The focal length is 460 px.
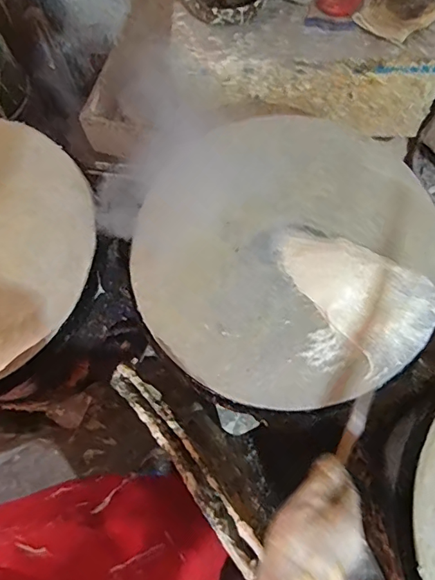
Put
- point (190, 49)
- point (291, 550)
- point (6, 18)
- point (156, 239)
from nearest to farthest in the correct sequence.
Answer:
point (291, 550), point (156, 239), point (190, 49), point (6, 18)

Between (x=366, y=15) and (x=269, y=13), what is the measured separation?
153 millimetres

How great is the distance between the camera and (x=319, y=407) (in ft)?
1.653

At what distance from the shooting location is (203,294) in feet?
1.800

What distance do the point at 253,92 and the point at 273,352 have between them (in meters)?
0.446

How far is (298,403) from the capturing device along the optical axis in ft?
1.661

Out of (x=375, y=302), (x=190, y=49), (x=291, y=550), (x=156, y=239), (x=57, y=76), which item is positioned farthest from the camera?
(x=57, y=76)

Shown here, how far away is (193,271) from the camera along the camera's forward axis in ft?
1.831

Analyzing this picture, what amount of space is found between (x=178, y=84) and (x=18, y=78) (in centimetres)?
78.8

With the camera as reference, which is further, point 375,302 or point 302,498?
point 375,302

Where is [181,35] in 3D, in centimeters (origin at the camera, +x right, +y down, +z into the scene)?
(-5.7, -39.7, 70.1)

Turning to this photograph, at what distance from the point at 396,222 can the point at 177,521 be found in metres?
0.474

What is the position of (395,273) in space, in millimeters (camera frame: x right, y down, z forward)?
(211, -19, 533)

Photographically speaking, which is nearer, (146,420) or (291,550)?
(291,550)

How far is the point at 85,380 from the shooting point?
0.788 m

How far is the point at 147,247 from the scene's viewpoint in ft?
1.906

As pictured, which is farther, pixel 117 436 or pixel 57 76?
pixel 57 76

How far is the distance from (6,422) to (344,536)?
924 millimetres

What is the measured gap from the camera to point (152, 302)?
22.08 inches

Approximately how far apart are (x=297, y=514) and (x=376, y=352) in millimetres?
193

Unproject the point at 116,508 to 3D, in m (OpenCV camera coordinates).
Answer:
(-0.136, 0.296, 0.640)

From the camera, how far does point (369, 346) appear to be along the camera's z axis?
511 mm

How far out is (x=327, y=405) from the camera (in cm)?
50.3
